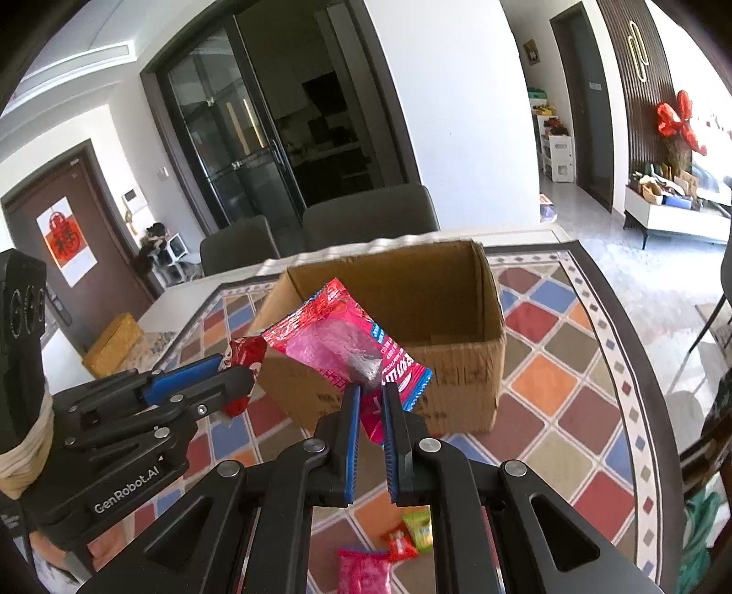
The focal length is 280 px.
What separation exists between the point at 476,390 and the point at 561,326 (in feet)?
0.752

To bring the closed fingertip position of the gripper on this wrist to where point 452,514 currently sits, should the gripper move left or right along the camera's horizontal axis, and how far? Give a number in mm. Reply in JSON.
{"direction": "right", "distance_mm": 17}

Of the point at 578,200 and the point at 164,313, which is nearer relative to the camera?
the point at 164,313

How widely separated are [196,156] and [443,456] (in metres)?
2.145

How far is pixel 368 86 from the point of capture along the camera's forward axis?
1079 mm

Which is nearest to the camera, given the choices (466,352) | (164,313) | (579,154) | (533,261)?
(466,352)

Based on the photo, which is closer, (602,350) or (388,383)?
(388,383)

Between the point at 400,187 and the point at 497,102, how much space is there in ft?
2.667

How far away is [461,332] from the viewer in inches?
14.14

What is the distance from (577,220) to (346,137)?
2.703 metres

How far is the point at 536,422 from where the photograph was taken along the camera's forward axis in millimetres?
251

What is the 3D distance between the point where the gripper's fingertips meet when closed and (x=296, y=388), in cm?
14.3

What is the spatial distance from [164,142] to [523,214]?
7.579 feet

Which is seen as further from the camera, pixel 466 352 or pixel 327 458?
pixel 466 352

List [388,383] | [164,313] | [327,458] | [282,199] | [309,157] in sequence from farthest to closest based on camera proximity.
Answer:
1. [309,157]
2. [282,199]
3. [164,313]
4. [388,383]
5. [327,458]

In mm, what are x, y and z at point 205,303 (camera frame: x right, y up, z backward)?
(-490, 35, -739)

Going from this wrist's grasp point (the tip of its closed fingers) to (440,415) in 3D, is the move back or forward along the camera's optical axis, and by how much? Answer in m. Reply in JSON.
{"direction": "forward", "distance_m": 0.114}

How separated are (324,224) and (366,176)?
2.754m

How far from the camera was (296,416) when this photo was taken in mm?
301

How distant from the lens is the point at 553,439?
22.9 centimetres

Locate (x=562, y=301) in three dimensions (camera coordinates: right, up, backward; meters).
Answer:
(0.299, 0.021, -0.363)

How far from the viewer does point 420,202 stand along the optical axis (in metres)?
0.652

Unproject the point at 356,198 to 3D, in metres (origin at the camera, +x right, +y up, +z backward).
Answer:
(-0.036, 0.306, -0.700)

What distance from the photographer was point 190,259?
5.938ft

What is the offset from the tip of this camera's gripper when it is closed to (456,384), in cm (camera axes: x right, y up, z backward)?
(6.5, -1.7, -7.4)

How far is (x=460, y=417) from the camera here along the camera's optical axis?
242mm

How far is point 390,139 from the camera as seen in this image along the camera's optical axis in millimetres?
1260
